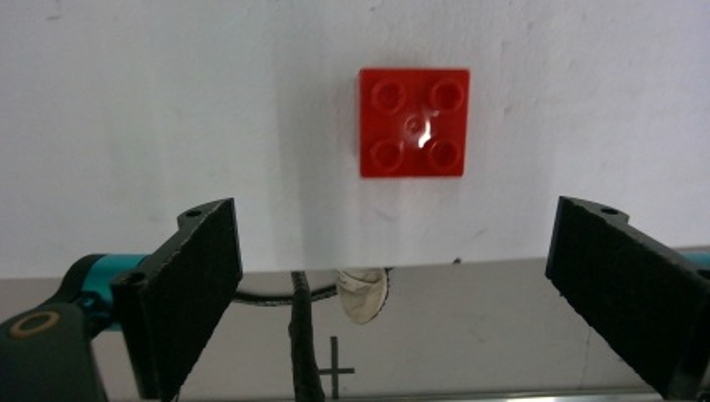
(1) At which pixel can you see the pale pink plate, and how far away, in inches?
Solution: This photo doesn't show any pale pink plate.
(2) Point to the brick, then give the depth in inches.
Solution: (412, 123), 4.2 inches
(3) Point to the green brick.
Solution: There isn't a green brick in this view.
